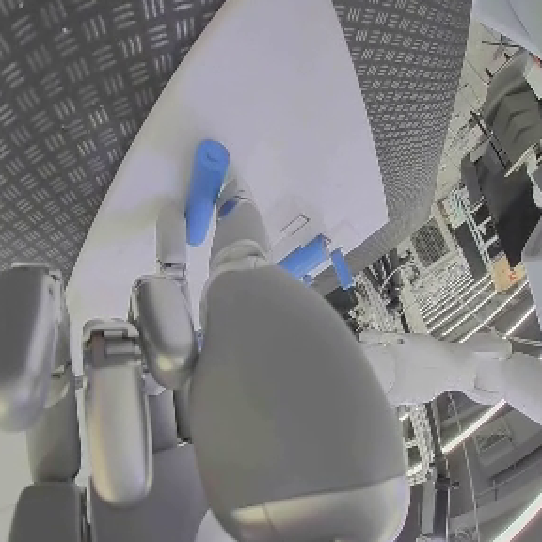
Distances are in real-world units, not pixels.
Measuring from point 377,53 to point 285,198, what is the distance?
98mm

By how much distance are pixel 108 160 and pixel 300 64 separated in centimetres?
9.3

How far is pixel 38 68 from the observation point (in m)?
0.048

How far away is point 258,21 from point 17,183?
0.363ft

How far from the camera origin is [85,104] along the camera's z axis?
6.9cm

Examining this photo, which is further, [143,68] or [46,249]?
[46,249]

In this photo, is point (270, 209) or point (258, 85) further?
point (270, 209)

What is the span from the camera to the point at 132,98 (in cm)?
8.0

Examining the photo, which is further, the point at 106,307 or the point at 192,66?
the point at 106,307

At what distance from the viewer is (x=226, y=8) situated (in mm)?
72

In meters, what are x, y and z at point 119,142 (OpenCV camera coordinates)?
(-0.062, -0.046, 0.090)

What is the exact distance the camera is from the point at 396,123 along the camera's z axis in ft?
0.592

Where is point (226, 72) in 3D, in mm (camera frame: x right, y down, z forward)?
(-15, -64, 90)

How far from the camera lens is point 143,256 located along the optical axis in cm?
15.7

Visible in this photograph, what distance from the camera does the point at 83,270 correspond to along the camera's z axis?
0.437 ft

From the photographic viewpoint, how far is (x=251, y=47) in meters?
0.087

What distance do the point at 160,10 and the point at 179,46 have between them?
0.045ft

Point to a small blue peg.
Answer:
(207, 187)
